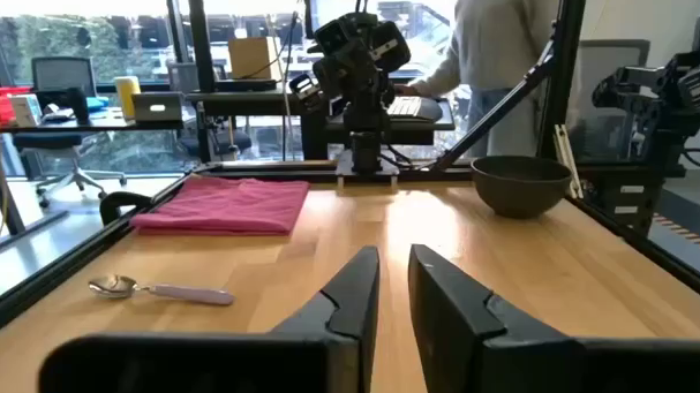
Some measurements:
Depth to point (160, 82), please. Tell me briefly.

Close to 323.4 cm.

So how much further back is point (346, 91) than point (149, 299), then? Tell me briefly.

Close to 17.9 cm.

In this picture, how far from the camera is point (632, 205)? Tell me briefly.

74.9 cm.

